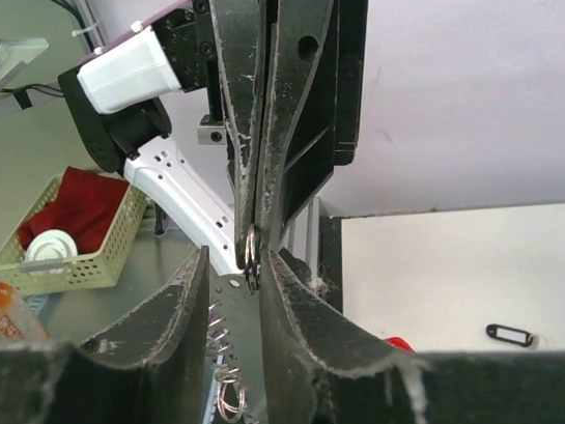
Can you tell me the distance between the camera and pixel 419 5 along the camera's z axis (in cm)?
61.4

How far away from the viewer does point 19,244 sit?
0.762m

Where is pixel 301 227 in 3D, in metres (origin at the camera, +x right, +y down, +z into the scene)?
(0.029, 0.026, 0.774)

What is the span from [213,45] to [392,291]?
0.524 m

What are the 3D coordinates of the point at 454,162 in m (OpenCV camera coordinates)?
(0.279, -0.082, 0.762)

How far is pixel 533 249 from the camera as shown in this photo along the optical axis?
0.662 metres

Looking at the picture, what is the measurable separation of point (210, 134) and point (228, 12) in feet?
0.229

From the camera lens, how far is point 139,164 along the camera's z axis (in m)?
0.483

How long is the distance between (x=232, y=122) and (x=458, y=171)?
68.5 centimetres

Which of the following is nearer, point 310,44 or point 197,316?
point 197,316

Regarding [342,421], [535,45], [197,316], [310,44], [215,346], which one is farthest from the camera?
[535,45]

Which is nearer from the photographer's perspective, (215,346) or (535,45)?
(215,346)

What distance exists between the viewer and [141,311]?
90mm

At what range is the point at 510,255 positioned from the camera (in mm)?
660

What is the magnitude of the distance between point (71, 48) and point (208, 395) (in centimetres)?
57.8

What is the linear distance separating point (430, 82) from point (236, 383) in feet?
1.655

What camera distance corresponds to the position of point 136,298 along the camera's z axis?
2.326 ft

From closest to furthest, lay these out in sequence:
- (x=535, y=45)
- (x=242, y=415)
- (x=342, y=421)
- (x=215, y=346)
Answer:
(x=342, y=421) → (x=242, y=415) → (x=215, y=346) → (x=535, y=45)

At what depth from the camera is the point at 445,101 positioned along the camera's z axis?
69.8 centimetres

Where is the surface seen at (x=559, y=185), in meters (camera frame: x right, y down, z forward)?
(0.449, -0.044, 0.773)

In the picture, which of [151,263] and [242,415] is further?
[151,263]

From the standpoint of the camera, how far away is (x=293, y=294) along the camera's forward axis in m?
0.103

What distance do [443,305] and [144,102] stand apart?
1.507ft
